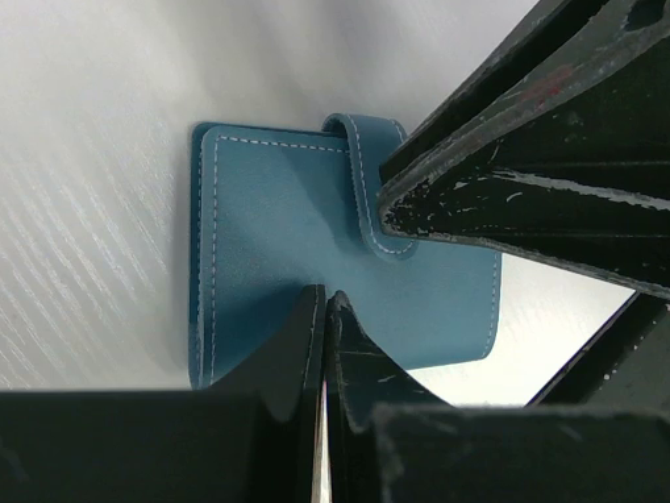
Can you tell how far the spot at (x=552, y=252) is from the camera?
Roughly 12.4 cm from the viewpoint.

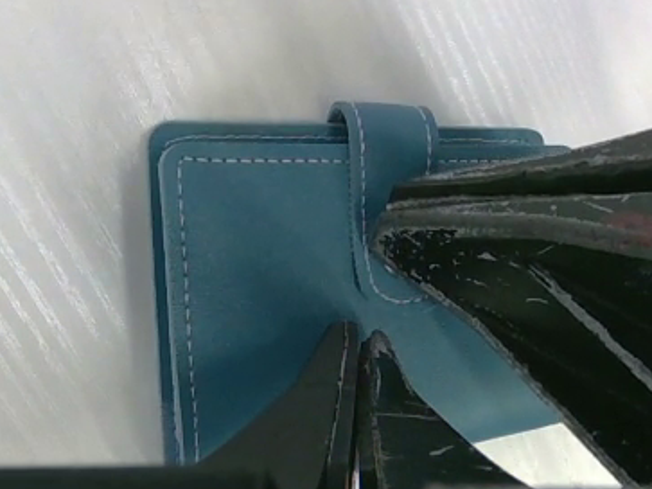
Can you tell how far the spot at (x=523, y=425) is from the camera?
Roughly 17.9 cm from the viewpoint.

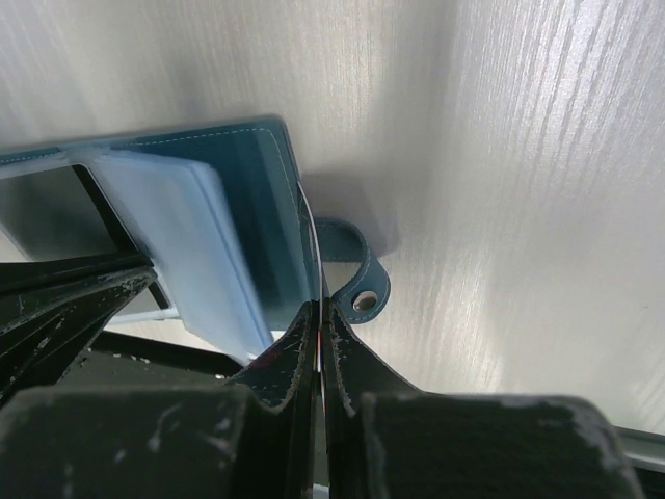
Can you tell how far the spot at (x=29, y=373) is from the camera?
Roughly 16.7 cm from the viewpoint.

